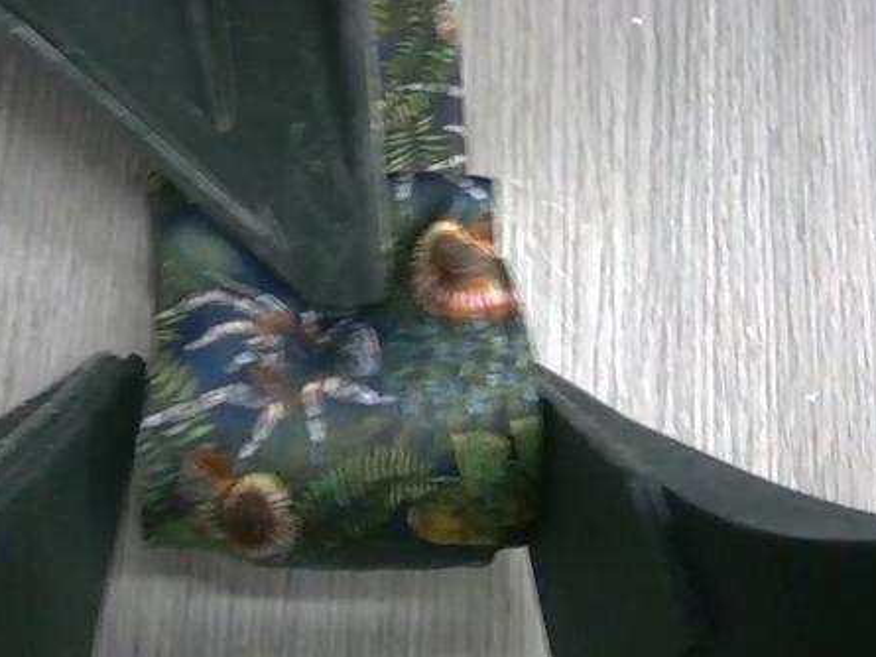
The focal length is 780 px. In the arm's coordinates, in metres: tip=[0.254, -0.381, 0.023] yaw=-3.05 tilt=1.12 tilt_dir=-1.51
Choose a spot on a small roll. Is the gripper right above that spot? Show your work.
Small roll: at (369, 437)
Going straight down, the gripper lands at: (321, 378)
Gap right in the image ≈ 0.006 m
Gap up in the image ≈ -0.013 m
Image right, in the arm's axes = (cos(yaw), sin(yaw)) = (cos(-3.05), sin(-3.05)) = (-0.996, -0.091)
Image up, in the arm's axes = (-sin(yaw), cos(yaw)) = (0.091, -0.996)
Move = gap right * image right + gap up * image up = 0.006 * (-0.996, -0.091) + (-0.013) * (0.091, -0.996) = (-0.007, 0.012) m
Target = tip + move = (0.254, -0.381) + (-0.007, 0.012) = (0.247, -0.369) m
Distance to move = sqrt((-0.007)^2 + 0.012^2) = 0.014 m
Lined up (within 0.02 m)? 0.014 < 0.02, so yes
